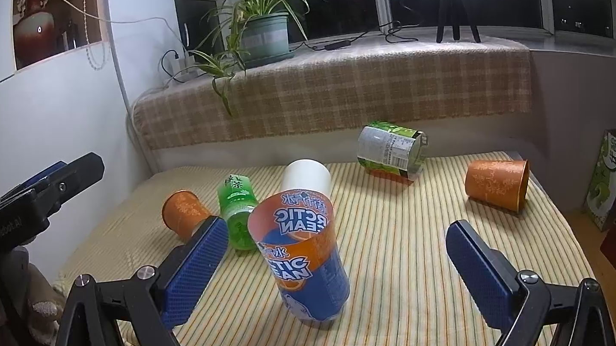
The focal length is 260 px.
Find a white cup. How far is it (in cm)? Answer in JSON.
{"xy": [305, 173], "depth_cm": 35.3}
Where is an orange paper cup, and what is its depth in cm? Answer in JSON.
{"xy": [498, 182], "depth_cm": 28.9}
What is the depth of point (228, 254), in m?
0.316
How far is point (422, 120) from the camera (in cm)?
47.0
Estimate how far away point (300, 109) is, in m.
0.490
